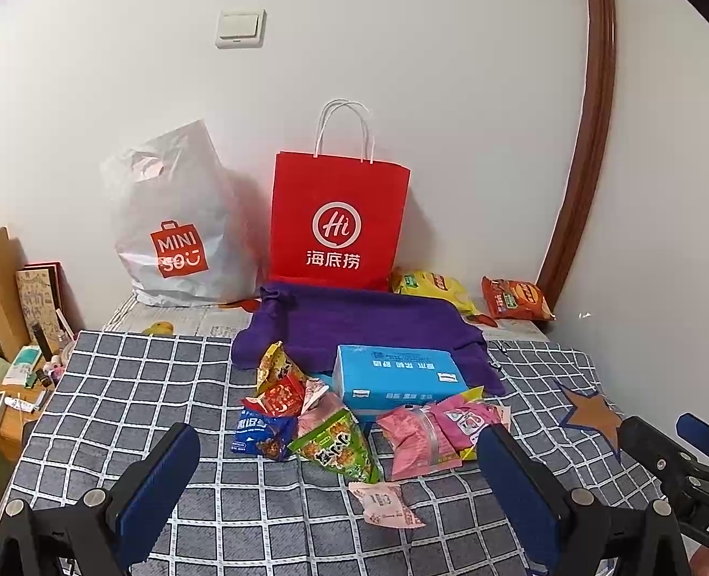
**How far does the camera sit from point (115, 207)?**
0.442 m.

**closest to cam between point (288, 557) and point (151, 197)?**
Point (288, 557).

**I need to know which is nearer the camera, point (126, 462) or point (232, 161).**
Point (126, 462).

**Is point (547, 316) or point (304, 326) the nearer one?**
Point (304, 326).

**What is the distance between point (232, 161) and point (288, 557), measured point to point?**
0.633 m.

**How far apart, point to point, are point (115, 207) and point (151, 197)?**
0.084 m.

